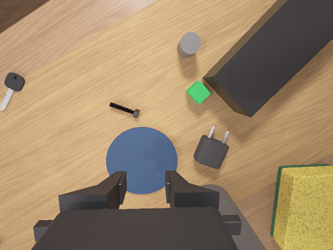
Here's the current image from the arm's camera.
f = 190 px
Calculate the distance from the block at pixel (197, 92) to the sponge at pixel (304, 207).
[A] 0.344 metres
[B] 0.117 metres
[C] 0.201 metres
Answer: C
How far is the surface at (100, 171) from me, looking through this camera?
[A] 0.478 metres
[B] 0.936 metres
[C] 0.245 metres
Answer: C
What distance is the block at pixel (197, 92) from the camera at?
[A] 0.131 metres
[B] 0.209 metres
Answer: B
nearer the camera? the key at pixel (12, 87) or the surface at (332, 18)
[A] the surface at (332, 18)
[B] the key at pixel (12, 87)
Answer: A
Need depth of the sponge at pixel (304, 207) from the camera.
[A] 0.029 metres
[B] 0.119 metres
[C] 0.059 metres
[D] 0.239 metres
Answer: D
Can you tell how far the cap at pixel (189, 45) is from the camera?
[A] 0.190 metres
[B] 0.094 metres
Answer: A
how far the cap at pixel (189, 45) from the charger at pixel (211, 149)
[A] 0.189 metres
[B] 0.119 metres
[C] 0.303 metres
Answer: B
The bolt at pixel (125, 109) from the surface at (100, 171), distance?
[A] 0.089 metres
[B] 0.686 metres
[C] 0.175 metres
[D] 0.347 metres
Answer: A
